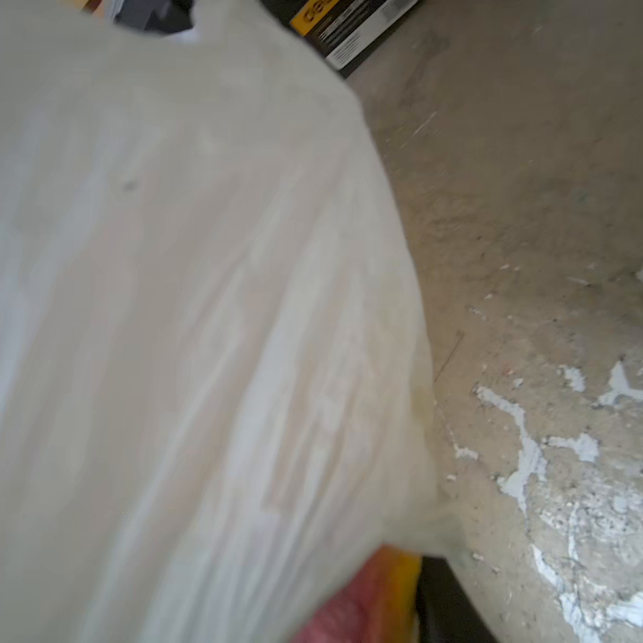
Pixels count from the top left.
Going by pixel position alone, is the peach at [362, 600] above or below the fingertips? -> below
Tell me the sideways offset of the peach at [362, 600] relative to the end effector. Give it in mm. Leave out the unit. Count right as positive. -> +9
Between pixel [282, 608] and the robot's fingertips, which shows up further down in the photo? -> pixel [282, 608]
